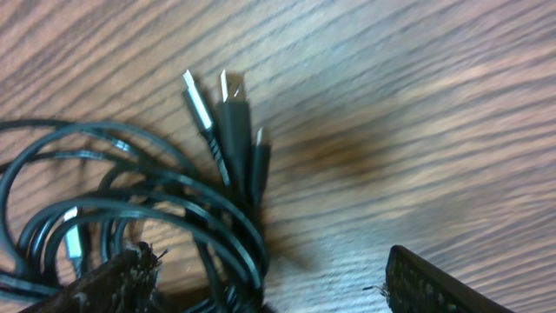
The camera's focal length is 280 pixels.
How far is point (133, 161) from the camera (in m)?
0.149
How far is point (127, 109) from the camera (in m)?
0.147
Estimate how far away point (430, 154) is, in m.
0.129
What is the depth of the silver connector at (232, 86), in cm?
14.0
